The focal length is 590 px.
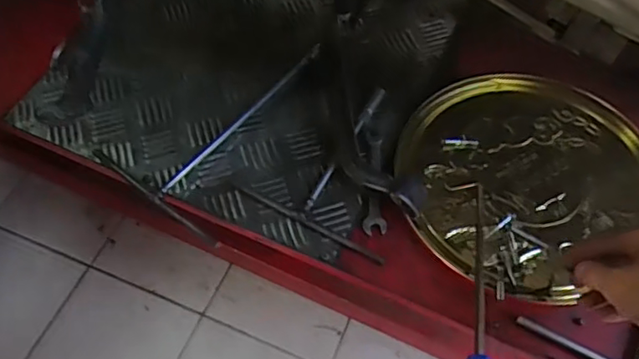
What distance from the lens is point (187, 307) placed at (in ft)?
2.88

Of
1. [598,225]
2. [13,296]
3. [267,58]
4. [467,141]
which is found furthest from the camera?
[13,296]

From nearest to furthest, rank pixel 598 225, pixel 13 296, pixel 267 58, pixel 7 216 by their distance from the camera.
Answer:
pixel 598 225
pixel 267 58
pixel 13 296
pixel 7 216

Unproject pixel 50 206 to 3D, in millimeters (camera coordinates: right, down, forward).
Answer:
(-450, 46, 992)

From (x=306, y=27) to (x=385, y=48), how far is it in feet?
0.34

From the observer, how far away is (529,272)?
0.54 m

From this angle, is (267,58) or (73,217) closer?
(267,58)

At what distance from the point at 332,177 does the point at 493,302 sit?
0.642ft

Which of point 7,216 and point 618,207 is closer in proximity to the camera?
point 618,207

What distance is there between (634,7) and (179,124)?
446 mm

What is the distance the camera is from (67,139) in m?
0.64

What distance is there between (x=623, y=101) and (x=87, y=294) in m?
0.77

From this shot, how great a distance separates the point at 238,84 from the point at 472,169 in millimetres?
277

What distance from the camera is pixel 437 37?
28.26 inches

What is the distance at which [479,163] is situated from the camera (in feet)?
1.99

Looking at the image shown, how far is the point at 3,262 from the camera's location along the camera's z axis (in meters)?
0.92

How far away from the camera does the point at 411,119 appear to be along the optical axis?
2.079 ft

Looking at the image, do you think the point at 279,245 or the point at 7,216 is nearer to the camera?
the point at 279,245

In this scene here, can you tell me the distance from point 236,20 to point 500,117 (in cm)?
34.5

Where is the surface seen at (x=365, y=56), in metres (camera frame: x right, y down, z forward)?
(0.054, -0.147, 0.707)

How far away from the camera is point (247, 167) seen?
61.2 centimetres

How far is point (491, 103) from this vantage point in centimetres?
64.7

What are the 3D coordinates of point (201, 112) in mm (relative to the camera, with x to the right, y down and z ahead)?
(-131, -74, 655)
